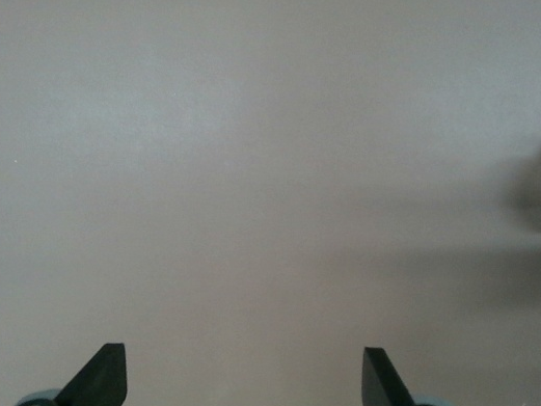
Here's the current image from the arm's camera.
the surface at [260, 41] ↔ the surface at [80, 231] distance: 42.1 cm
distance camera to the surface at [39, 386]: 69.6 cm
the surface at [506, 357] range from camera: 67.1 cm
the surface at [80, 231] distance from viewpoint: 66.3 cm
the surface at [260, 41] observed depth: 62.4 cm
range to the surface at [208, 240]: 66.0 cm
